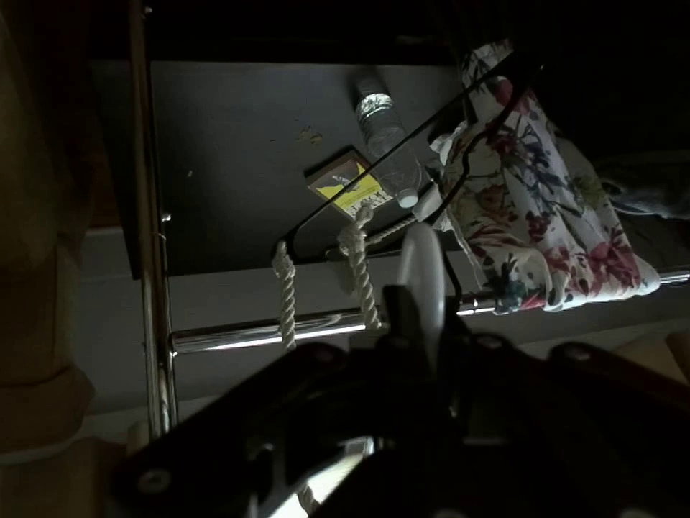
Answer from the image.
From this vantage point, how far off is the spot at pixel (x=677, y=303)? Roughly is fine. Reply in plain English.
Along the camera's viewing axis, the spot at pixel (x=677, y=303) is 1747mm out.

Give the depth of the spot at pixel (x=478, y=79) relative to the camera. Roughly is fine. Reply in plain English.
The spot at pixel (x=478, y=79) appears at a camera distance of 600mm.

In terms of distance to the camera, which is greater: the spot at pixel (x=109, y=466) or the spot at pixel (x=413, y=155)? Reply in plain English.
Between the spot at pixel (x=109, y=466) and the spot at pixel (x=413, y=155), the more distant from the lens is the spot at pixel (x=109, y=466).

